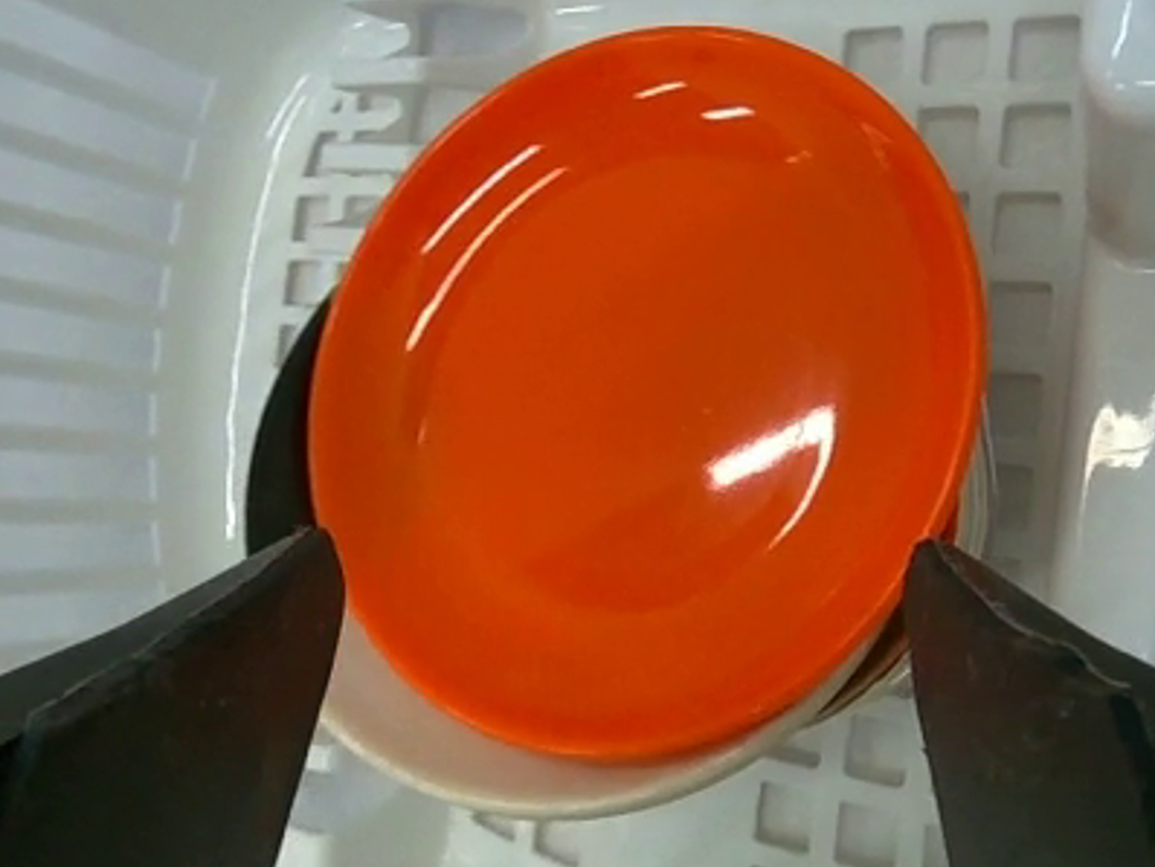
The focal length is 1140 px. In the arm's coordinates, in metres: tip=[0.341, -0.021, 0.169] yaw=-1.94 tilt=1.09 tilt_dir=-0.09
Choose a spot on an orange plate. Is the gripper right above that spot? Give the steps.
Orange plate: pixel (645, 413)
Spot straight below the gripper: (806, 571)
Offset right in the picture ≈ -0.039 m
Offset up in the picture ≈ 0.033 m
Picture right, in the arm's axes = (cos(yaw), sin(yaw)) = (cos(-1.94), sin(-1.94)) = (-0.361, -0.933)
Picture up, in the arm's axes = (-sin(yaw), cos(yaw)) = (0.933, -0.361)
Move = offset right × picture right + offset up × picture up = -0.039 × (-0.361, -0.933) + 0.033 × (0.933, -0.361) = (0.045, 0.024) m
Target = tip + move = (0.341, -0.021) + (0.045, 0.024) = (0.386, 0.003) m
Distance to move = √(0.045² + 0.024²) = 0.051 m
Lined up (within 0.02 m)? 0.051 ≥ 0.02, so no
